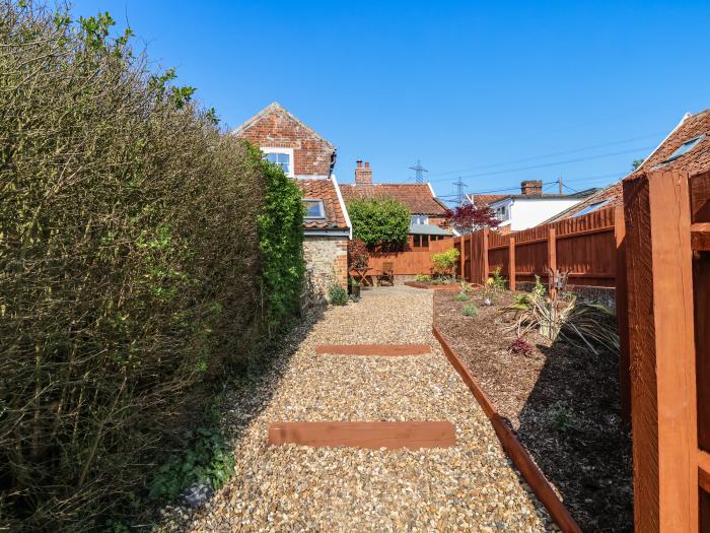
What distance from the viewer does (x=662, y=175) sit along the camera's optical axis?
1577 millimetres

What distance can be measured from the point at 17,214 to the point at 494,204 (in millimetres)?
35484

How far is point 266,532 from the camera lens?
2.72 m

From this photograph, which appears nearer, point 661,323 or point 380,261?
point 661,323

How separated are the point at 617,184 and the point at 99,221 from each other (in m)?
15.4

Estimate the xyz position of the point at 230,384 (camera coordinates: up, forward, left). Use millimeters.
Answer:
(-1388, 4855, 1465)

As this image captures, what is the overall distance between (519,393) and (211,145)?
4.06 metres

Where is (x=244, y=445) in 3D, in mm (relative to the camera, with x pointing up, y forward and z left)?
(-1607, 3707, 991)

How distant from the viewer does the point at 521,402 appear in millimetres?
4113

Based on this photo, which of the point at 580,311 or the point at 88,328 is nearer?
the point at 88,328

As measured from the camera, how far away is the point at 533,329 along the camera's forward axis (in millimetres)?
6098

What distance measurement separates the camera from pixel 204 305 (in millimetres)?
3271

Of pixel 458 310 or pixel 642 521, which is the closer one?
pixel 642 521

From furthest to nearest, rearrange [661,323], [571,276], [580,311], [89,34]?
[571,276], [580,311], [89,34], [661,323]

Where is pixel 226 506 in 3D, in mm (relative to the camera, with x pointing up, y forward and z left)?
(-1690, 2906, 906)

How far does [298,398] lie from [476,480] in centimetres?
216

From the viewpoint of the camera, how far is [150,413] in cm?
266

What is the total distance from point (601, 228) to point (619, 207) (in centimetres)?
176

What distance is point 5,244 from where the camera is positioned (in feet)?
5.64

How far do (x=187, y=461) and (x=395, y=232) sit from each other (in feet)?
71.7

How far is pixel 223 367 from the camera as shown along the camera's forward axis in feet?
14.7

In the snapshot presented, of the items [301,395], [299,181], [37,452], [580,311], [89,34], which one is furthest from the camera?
[299,181]

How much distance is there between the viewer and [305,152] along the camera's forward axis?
50.1 ft
